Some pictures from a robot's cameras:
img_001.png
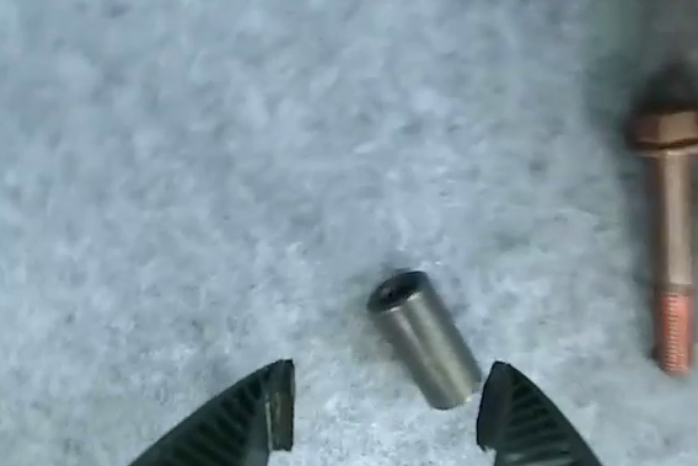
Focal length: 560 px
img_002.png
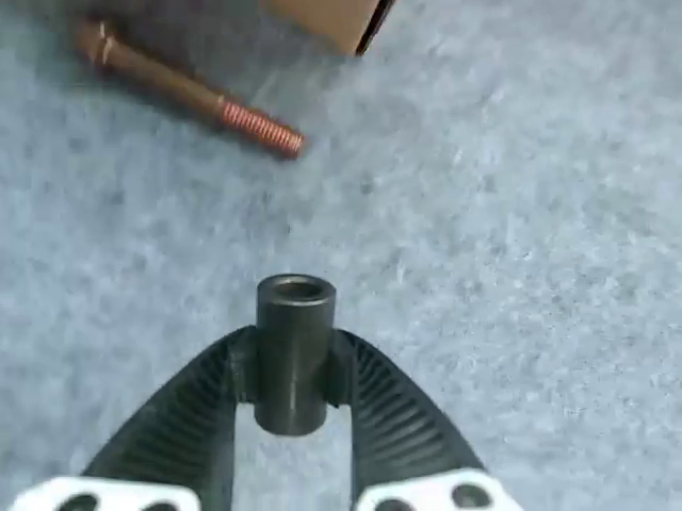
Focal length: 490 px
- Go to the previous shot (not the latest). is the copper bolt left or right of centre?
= right
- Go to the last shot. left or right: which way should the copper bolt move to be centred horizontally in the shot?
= right
